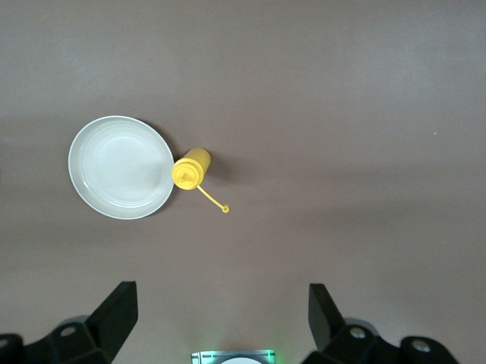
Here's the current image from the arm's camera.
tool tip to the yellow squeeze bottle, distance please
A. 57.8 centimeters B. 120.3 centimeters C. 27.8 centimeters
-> C.
